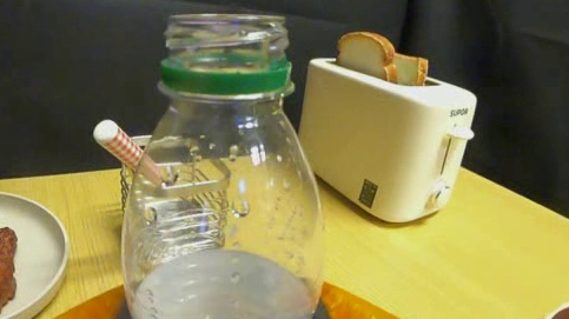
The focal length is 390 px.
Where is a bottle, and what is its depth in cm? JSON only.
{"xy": [222, 243], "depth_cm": 8.9}
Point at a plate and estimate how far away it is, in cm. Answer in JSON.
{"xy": [12, 217], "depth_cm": 31.4}
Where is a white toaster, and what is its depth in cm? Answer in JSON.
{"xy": [384, 131], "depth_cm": 35.2}
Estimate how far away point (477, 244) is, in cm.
33.0
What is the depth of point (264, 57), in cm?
8.6
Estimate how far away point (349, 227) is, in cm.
36.5
